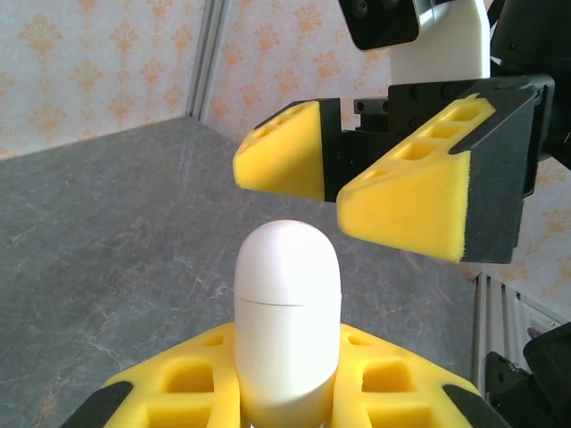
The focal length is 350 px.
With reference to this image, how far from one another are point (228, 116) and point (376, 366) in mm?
818

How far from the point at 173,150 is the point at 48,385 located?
0.458m

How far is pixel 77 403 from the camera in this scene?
11.80 inches

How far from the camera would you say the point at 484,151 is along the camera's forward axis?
98 mm

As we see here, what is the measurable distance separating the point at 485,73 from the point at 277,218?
1.563 ft

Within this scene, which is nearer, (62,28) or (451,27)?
(451,27)

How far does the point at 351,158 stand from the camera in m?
0.212

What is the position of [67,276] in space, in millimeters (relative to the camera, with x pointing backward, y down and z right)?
(-391, 70, -240)

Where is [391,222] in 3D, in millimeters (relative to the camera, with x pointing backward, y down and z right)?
(-106, 2, 33)

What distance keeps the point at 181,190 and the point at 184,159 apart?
10.3cm

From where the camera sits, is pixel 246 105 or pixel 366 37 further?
pixel 246 105

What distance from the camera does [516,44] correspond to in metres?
0.181

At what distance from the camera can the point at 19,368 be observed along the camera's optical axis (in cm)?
30.6

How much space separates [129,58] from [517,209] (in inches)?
26.94

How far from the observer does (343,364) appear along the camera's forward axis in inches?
2.65

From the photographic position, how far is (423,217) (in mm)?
103

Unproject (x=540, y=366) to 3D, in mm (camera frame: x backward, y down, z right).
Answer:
(-369, 162, 275)

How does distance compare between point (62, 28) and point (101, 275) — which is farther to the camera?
point (62, 28)

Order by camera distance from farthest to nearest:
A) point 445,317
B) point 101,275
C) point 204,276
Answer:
point 445,317 → point 204,276 → point 101,275

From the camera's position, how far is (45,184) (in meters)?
0.491

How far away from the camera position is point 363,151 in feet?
0.667

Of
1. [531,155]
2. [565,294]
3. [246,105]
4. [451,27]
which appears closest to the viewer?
[531,155]

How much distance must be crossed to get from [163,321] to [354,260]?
0.324 metres
